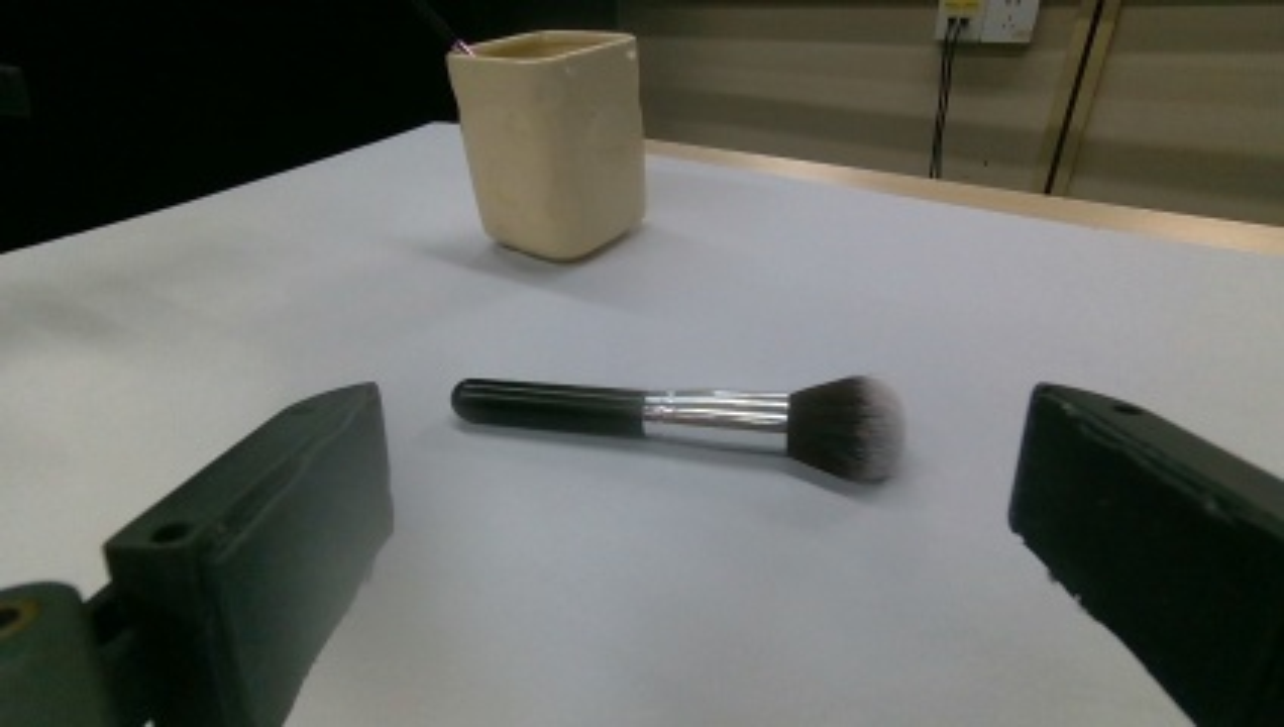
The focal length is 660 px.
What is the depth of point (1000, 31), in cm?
120.7
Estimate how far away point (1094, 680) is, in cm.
15.7
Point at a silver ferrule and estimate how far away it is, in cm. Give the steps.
Location: (716, 416)
Edge pixels: (643, 413), (785, 423)
Apparent size = √((785 - 643)² + (423 - 413)²) = 142 px
Actual size ≈ 5.0 cm
Depth = focal length · actual size / apparent size = 660 · 5.0 / 142 = 23.2 cm
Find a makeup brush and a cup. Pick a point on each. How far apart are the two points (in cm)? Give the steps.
Makeup brush: pixel (831, 425), depth ≈ 21.3 cm
Cup: pixel (546, 83), depth ≈ 31.4 cm
Gap in the image plane ≈ 18.7 cm
Depth gap = 31.4 - 21.3 = 10.1 cm
Distance = √(gap in the image plane² + depth gap²) = √(18.7² + 10.1²) = 21.3 cm
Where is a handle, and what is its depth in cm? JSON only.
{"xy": [585, 410], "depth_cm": 24.2}
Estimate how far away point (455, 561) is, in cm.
20.3
